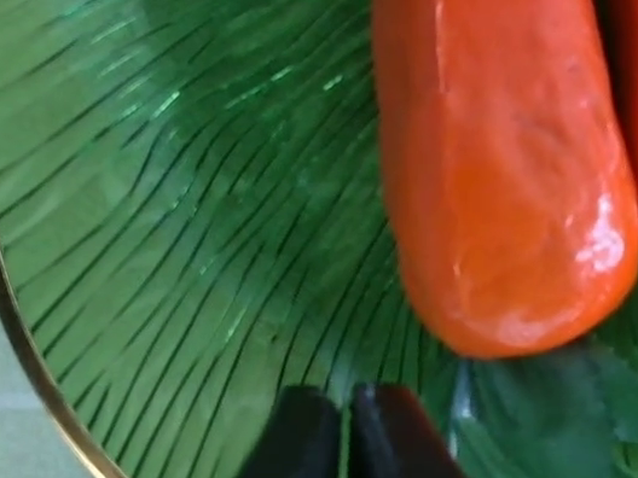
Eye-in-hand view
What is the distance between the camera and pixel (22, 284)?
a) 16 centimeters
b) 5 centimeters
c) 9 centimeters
a
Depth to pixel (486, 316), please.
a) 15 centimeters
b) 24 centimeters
a
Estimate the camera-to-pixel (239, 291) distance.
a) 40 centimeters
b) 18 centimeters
b
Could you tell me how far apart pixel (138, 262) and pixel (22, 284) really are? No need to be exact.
2 centimeters
